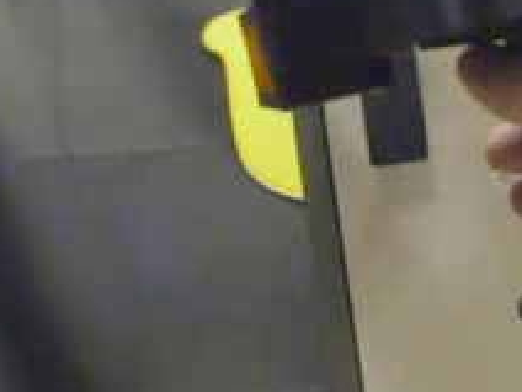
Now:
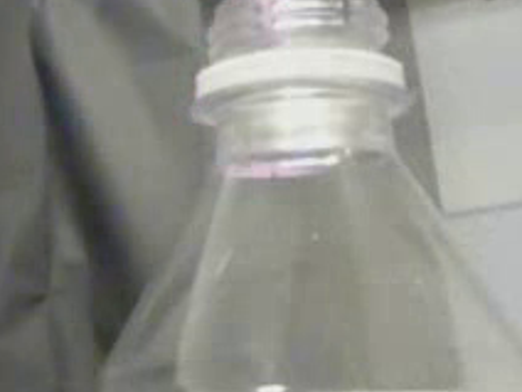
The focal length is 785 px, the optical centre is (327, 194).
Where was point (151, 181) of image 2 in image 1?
[4, 69]
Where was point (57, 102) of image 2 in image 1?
out of view
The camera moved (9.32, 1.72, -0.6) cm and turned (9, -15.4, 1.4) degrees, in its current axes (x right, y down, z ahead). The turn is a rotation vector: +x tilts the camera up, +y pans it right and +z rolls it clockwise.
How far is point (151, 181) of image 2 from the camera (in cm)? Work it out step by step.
Same point in image 1: (4, 69)
Lens distortion: too large to triangulate
Depth ≈ 116.5 cm
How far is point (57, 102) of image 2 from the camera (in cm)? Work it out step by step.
Same point in image 1: out of view, so can't triangulate
Depth ≈ 125.3 cm
